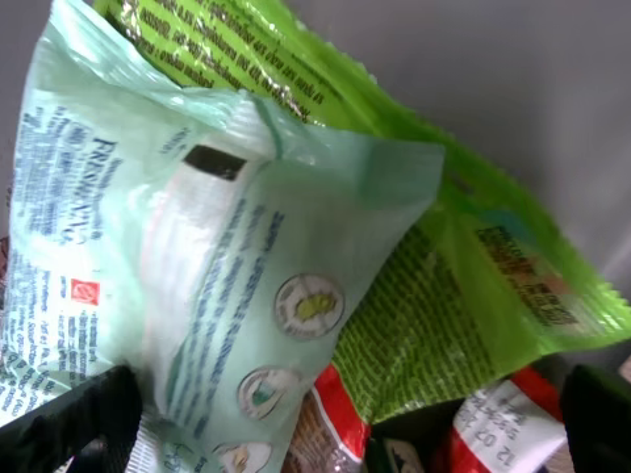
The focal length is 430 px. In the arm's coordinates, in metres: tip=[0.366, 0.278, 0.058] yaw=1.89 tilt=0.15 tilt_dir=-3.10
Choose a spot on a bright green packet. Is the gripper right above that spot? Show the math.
Bright green packet: at (505, 262)
Where the gripper would land: (347, 359)
Offset right in the picture ≈ 0.041 m
Offset up in the picture ≈ 0.022 m
Picture right, in the arm's axes = (cos(yaw), sin(yaw)) = (cos(1.89), sin(1.89)) = (-0.314, 0.949)
Picture up, in the arm's axes = (-sin(yaw), cos(yaw)) = (-0.949, -0.314)
Move = offset right × picture right + offset up × picture up = 0.041 × (-0.314, 0.949) + 0.022 × (-0.949, -0.314) = (-0.034, 0.032) m
Goal = tip + move = (0.366, 0.278) + (-0.034, 0.032) = (0.332, 0.310) m
Distance to move = √((-0.034)² + 0.032²) = 0.047 m
Lined up (within 0.02 m)? 0.047 ≥ 0.02, so no
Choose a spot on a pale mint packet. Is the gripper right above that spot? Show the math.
Pale mint packet: at (213, 217)
Where the gripper would land: (347, 359)
Offset right in the picture ≈ -0.026 m
Offset up in the picture ≈ 0.040 m
Picture right, in the arm's axes = (cos(yaw), sin(yaw)) = (cos(1.89), sin(1.89)) = (-0.314, 0.949)
Picture up, in the arm's axes = (-sin(yaw), cos(yaw)) = (-0.949, -0.314)
Move = offset right × picture right + offset up × picture up = -0.026 × (-0.314, 0.949) + 0.040 × (-0.949, -0.314) = (-0.030, -0.037) m
Goal = tip + move = (0.366, 0.278) + (-0.030, -0.037) = (0.336, 0.241) m
Distance to move = √((-0.030)² + (-0.037)²) = 0.048 m
Lined up (within 0.02 m)? 0.048 ≥ 0.02, so no
